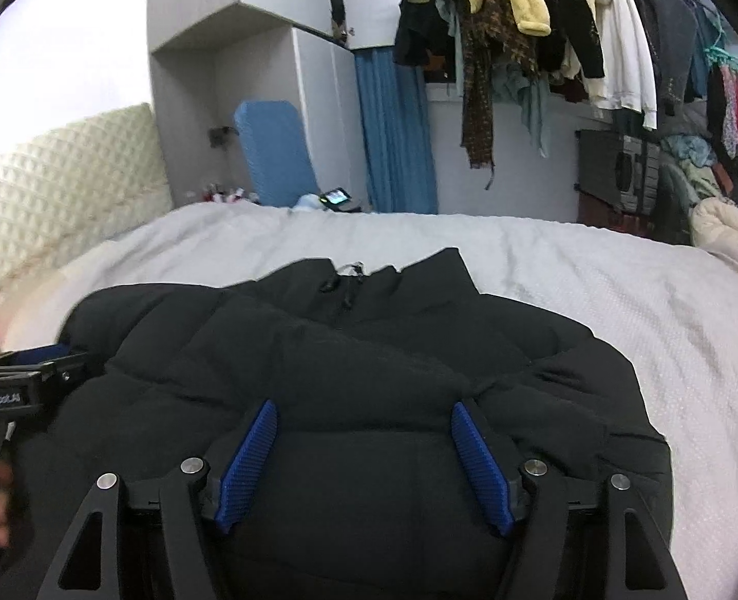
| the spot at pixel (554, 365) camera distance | 15.8 centimeters |
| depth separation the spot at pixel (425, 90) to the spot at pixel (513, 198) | 27.4 centimeters |
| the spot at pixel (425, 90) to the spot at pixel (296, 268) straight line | 181.1 centimeters |
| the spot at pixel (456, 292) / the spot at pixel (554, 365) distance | 14.7 centimeters |
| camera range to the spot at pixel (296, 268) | 37.5 centimeters |
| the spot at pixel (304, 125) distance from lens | 113.4 centimeters |
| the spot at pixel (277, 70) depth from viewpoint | 102.2 centimeters |
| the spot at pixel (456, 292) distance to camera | 29.6 centimeters |
